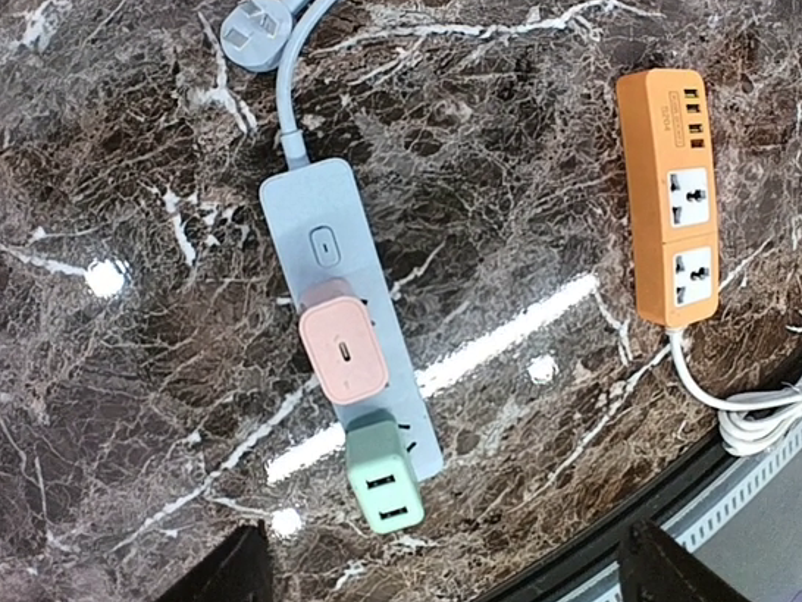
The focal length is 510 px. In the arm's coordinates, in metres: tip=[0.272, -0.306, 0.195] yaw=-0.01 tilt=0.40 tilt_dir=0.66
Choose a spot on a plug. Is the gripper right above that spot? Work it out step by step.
Plug: at (382, 477)
Where the gripper would land: (360, 380)
Offset right in the picture ≈ 0.006 m
Offset up in the picture ≈ -0.046 m
Picture right, in the arm's axes = (cos(yaw), sin(yaw)) = (cos(-0.01), sin(-0.01)) = (1.000, -0.010)
Picture up, in the arm's axes = (-sin(yaw), cos(yaw)) = (0.010, 1.000)
Move = offset right × picture right + offset up × picture up = 0.006 × (1.000, -0.010) + (-0.046) × (0.010, 1.000) = (0.006, -0.046) m
New position = tip + move = (0.272, -0.306) + (0.006, -0.046) = (0.278, -0.352) m
Length of the move = √(0.006² + (-0.046)²) = 0.046 m
Lined up (within 0.02 m)? 0.046 ≥ 0.02, so no
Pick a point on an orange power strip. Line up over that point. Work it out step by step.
Orange power strip: at (663, 102)
Where the gripper would land: (360, 380)
Offset right in the picture ≈ 0.182 m
Offset up in the picture ≈ 0.128 m
Picture right, in the arm's axes = (cos(yaw), sin(yaw)) = (cos(-0.01), sin(-0.01)) = (1.000, -0.010)
Picture up, in the arm's axes = (-sin(yaw), cos(yaw)) = (0.010, 1.000)
Move = offset right × picture right + offset up × picture up = 0.182 × (1.000, -0.010) + 0.128 × (0.010, 1.000) = (0.183, 0.126) m
New position = tip + move = (0.272, -0.306) + (0.183, 0.126) = (0.455, -0.180) m
Length of the move = √(0.183² + 0.126²) = 0.222 m
Already lined up (within 0.02 m)? 0.222 ≥ 0.02, so no
